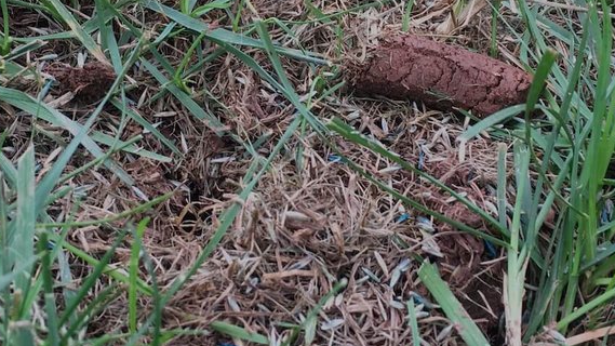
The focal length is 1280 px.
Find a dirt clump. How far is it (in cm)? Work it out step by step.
Location: (437, 75)
Edge pixels: (347, 64), (529, 88)
Size in the image = √((529 − 347)² + (88 − 64)²) = 184 px
Real size ≈ 4.9 cm
Distance = focal length × real size ÷ size in the image = 1280 × 4.9 ÷ 184 = 34.1 cm
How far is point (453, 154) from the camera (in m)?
0.34
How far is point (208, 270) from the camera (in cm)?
31.4
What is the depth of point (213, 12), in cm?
36.0
